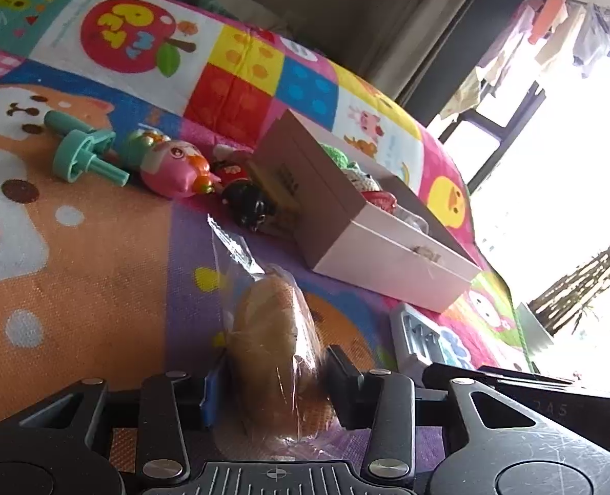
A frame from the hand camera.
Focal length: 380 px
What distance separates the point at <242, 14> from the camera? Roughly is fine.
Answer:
97 cm
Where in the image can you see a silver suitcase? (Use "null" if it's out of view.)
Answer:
null
